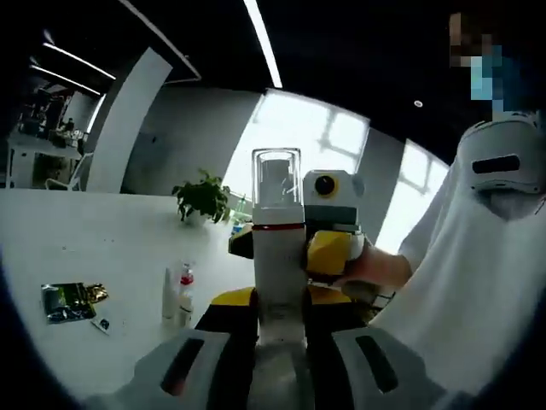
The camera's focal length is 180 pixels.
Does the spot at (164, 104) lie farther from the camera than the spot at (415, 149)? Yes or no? yes
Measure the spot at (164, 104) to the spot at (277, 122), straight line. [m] about 2.47m
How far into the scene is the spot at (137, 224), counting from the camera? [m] about 0.70m
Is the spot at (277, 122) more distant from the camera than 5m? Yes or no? no
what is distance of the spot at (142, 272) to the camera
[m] about 0.43m
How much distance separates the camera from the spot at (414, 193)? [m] about 2.19m
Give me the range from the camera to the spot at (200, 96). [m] about 2.67m
